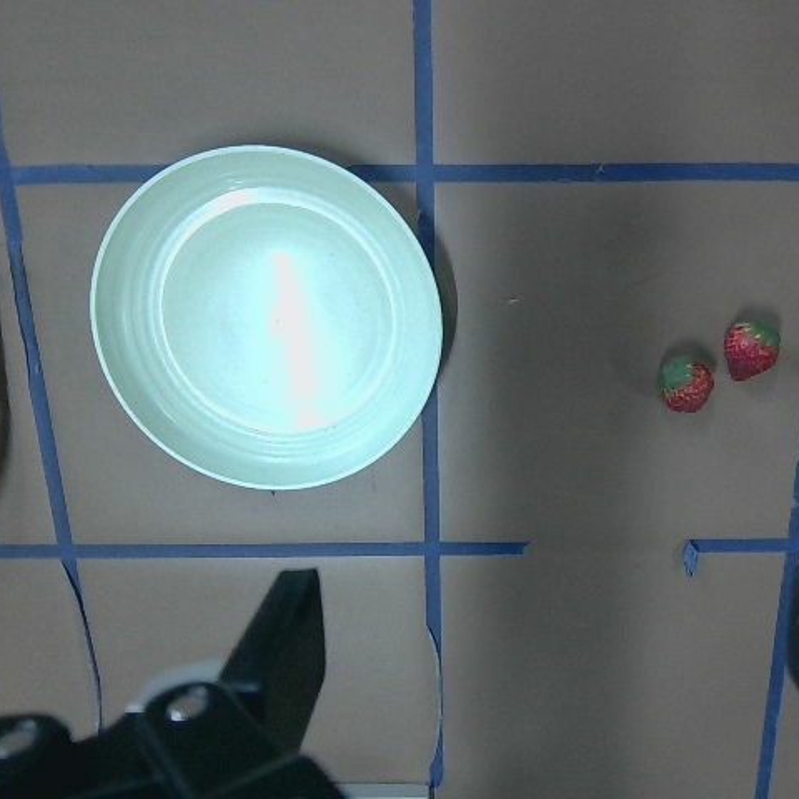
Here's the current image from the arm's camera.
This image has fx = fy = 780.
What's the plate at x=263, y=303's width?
Approximately 19.5cm

